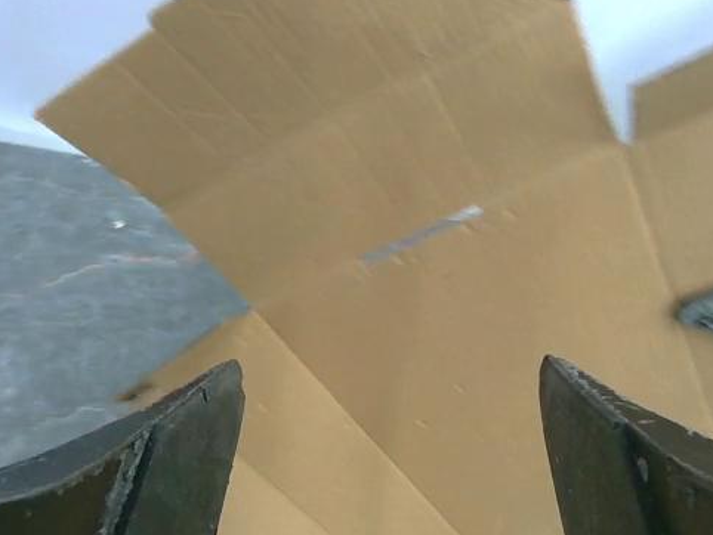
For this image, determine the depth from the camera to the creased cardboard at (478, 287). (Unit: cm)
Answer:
It's 25.3 cm away.
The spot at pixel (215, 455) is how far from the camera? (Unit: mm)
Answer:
Close to 126 mm.
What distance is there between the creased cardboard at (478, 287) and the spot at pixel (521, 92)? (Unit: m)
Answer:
Looks like 0.086 m.
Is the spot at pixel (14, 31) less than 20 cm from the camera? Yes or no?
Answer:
no
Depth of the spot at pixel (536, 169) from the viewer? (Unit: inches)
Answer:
About 8.8 in.
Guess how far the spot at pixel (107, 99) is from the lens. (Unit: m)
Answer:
The camera is 0.208 m from the spot at pixel (107, 99).
